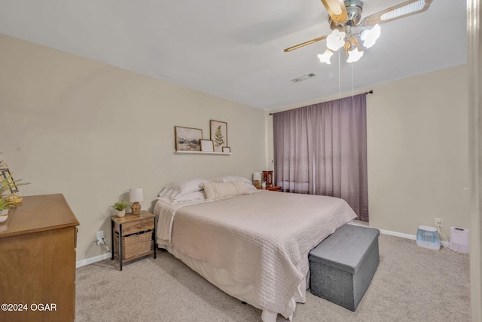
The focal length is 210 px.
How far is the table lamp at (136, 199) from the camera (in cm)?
261.7
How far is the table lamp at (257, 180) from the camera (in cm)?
439.8
